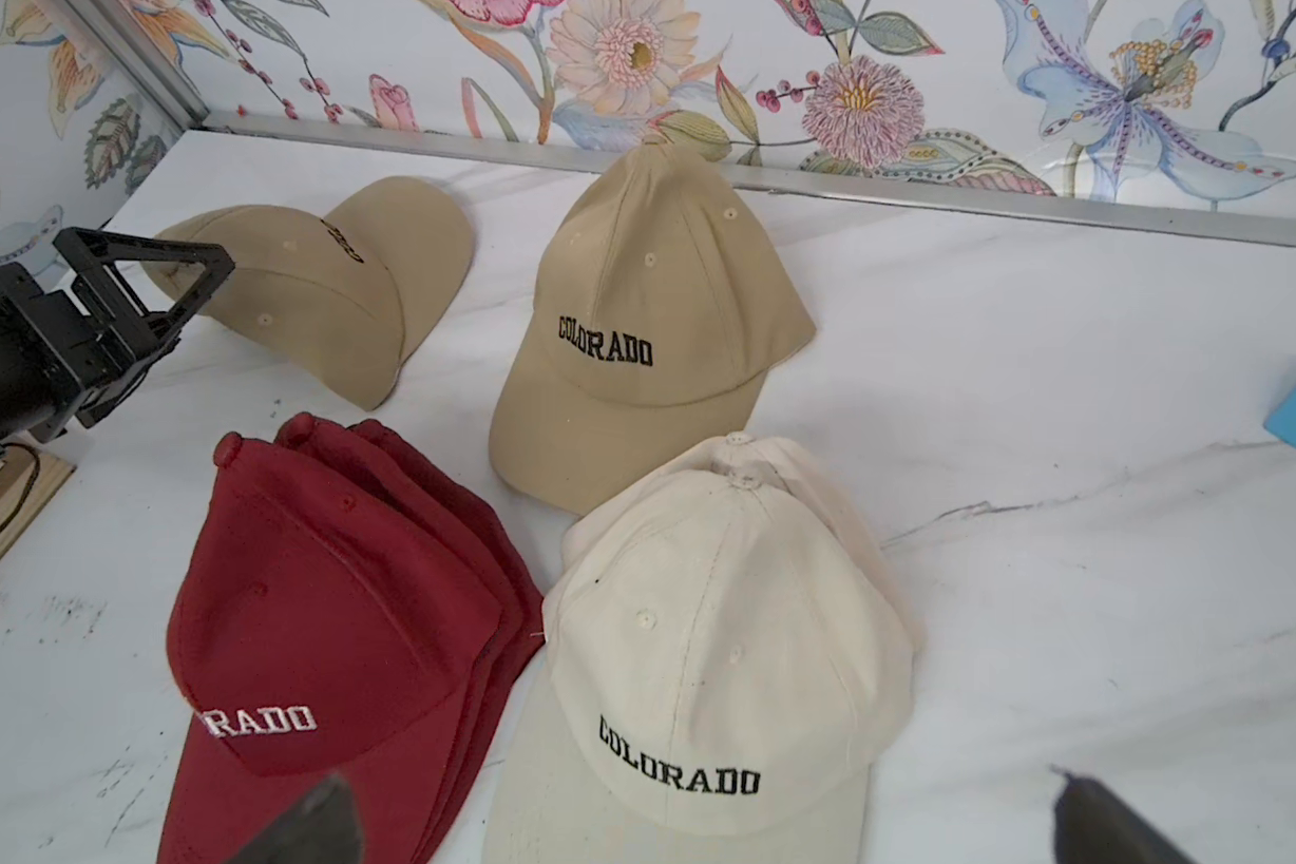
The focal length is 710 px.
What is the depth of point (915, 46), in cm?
49.6
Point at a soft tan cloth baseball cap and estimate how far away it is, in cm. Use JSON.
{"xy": [716, 708], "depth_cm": 29.5}
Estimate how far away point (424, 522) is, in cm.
36.2
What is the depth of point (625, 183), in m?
0.422
